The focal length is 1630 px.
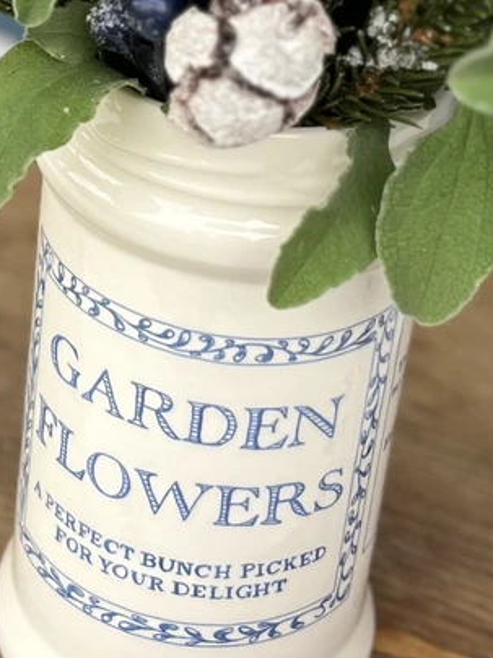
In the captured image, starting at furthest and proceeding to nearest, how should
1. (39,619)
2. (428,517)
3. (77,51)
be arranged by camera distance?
(428,517) > (39,619) > (77,51)

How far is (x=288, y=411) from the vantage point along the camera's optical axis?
1.67 ft

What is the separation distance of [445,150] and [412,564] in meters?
0.30

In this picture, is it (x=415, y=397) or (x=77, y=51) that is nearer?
(x=77, y=51)

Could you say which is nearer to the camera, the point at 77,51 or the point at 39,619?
the point at 77,51

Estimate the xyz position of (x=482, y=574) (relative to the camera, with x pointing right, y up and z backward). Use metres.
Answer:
(0.10, -0.11, -0.71)

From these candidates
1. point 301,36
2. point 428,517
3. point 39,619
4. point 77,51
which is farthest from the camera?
point 428,517

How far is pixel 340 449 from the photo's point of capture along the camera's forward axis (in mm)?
532

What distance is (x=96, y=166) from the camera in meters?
0.49

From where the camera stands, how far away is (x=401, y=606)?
0.69 metres

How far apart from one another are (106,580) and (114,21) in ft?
0.65

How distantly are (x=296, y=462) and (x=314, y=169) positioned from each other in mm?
106

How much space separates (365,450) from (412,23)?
0.17 metres

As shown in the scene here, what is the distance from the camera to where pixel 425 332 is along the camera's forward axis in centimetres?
85

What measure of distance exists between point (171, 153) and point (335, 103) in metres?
0.05

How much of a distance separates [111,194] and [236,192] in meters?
0.04

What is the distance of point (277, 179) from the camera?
0.46m

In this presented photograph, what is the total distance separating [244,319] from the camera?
488mm

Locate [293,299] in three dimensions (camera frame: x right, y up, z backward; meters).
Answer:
(0.01, 0.01, -0.44)

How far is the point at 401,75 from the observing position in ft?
1.44

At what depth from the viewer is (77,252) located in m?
0.51

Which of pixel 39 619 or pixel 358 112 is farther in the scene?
pixel 39 619

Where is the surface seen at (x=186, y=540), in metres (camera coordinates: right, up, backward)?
(-0.02, -0.07, -0.53)
